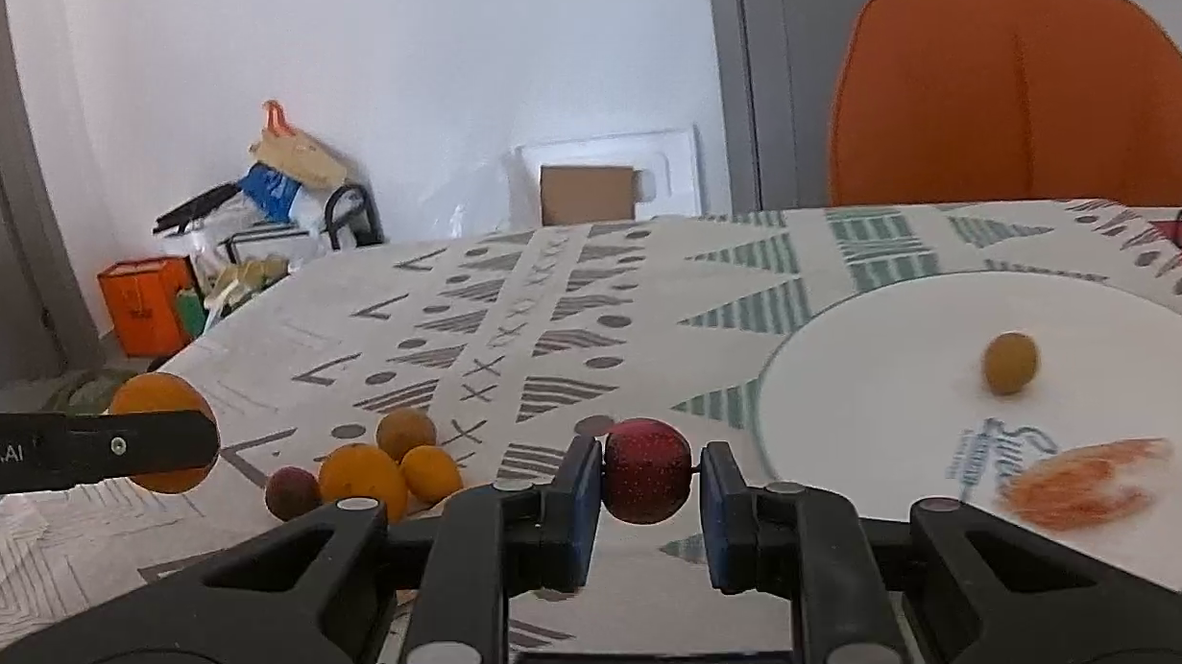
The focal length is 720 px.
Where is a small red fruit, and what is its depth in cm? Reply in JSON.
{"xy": [647, 468], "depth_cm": 12.7}
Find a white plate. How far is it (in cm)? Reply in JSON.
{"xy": [877, 379], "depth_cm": 29.2}
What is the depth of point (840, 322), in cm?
30.7
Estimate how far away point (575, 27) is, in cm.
165.2
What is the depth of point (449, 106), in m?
1.77
